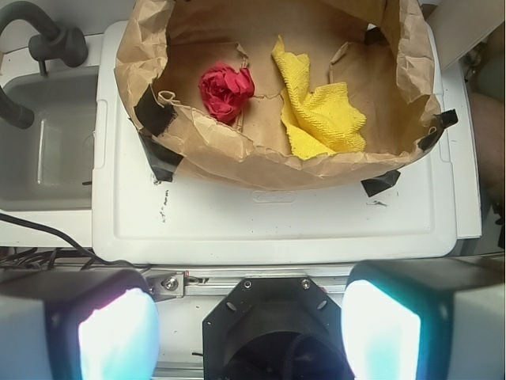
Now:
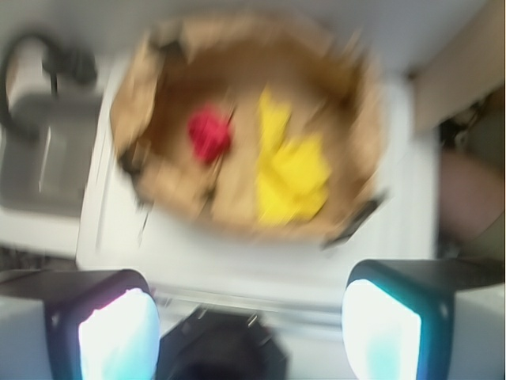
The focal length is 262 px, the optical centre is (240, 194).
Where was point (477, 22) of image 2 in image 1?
out of view
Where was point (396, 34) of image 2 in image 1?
out of view
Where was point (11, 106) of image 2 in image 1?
out of view
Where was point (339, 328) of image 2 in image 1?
hidden
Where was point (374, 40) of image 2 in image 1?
out of view
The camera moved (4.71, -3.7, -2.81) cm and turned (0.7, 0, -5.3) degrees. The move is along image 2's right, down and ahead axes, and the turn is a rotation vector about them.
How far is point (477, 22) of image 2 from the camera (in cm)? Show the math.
Same point in image 1: out of view, so can't triangulate
Depth ≈ 19.4 cm
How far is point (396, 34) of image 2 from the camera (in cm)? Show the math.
Same point in image 1: out of view, so can't triangulate
Depth ≈ 26.9 cm
